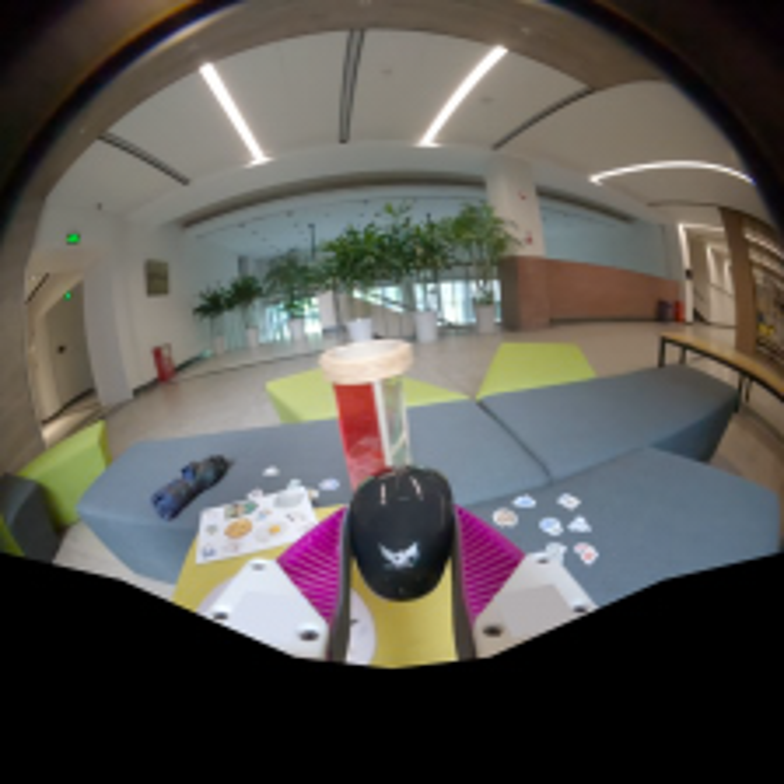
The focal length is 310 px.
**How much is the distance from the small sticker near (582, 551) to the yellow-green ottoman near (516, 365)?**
~103.9 cm

